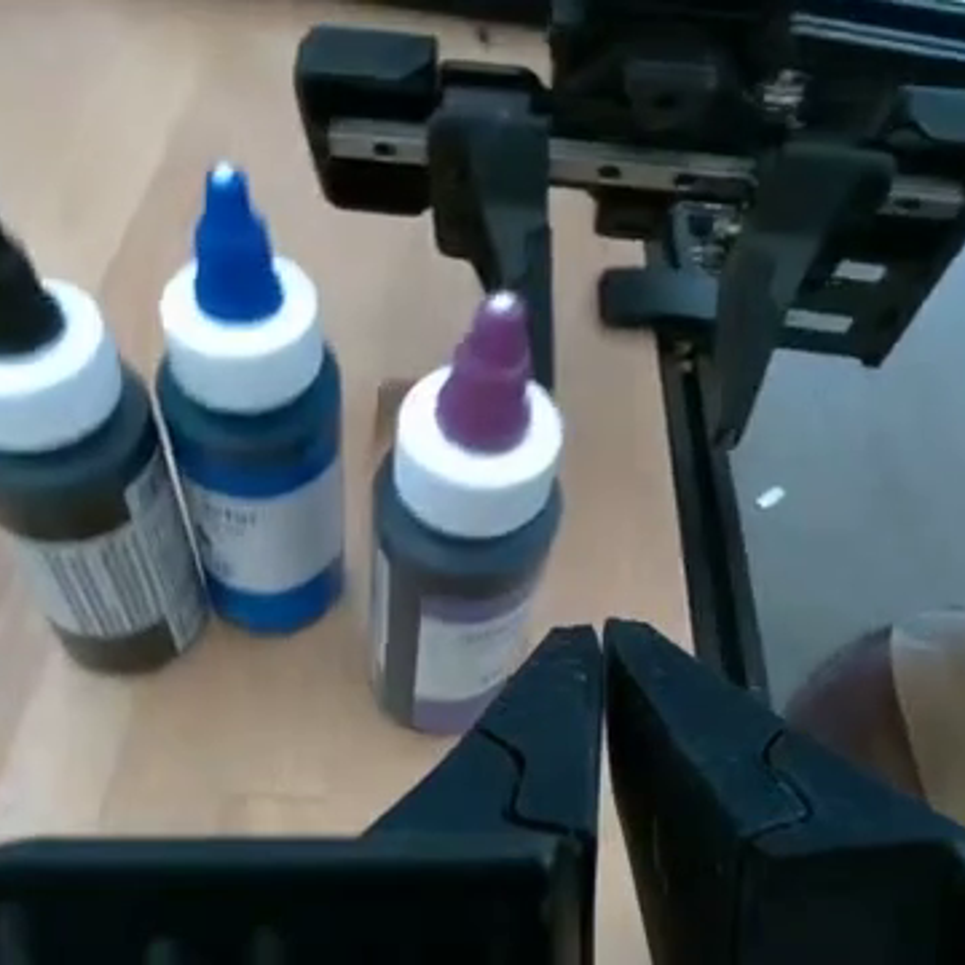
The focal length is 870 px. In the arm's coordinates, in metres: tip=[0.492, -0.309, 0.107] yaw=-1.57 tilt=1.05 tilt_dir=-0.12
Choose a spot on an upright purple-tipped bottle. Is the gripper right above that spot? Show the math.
Upright purple-tipped bottle: at (459, 516)
Where the gripper would land: (467, 875)
Error right in the picture ≈ -0.015 m
Error up in the picture ≈ 0.030 m
Picture right, in the arm's axes = (cos(yaw), sin(yaw)) = (cos(-1.57), sin(-1.57)) = (0.001, -1.000)
Picture up, in the arm's axes = (-sin(yaw), cos(yaw)) = (1.000, 0.001)
Move = error right * picture right + error up * picture up = -0.015 * (0.001, -1.000) + 0.030 * (1.000, 0.001) = (0.030, 0.015) m
Goal = tip + move = (0.492, -0.309) + (0.030, 0.015) = (0.522, -0.294) m
Distance to move = sqrt(0.030^2 + 0.015^2) = 0.034 m
Lined up (within 0.02 m)? 0.034 >= 0.02, so no
